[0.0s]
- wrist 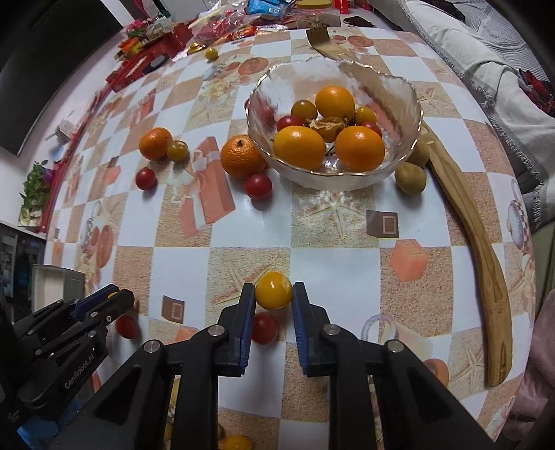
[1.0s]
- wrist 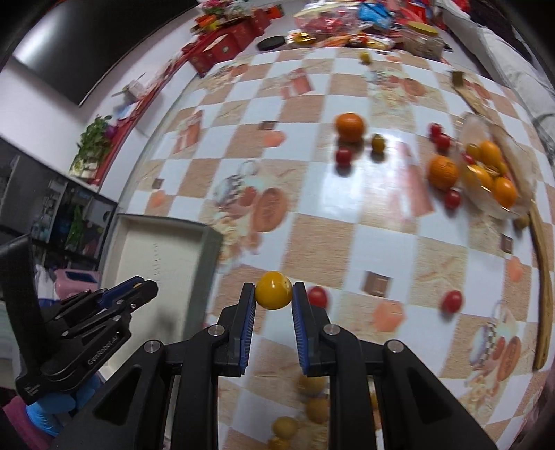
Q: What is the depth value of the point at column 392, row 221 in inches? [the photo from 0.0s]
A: 5.3 inches.
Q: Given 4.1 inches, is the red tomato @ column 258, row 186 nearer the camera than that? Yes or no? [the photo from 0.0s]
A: No.
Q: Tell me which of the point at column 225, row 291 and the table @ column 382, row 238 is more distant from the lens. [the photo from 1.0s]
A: The point at column 225, row 291.
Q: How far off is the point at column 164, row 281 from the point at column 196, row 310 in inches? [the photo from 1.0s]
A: 3.2 inches.
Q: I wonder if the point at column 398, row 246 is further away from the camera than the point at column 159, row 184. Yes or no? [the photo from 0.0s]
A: No.
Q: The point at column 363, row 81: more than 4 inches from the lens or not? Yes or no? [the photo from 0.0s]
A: Yes.
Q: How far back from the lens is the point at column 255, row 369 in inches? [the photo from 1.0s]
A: 7.3 inches.
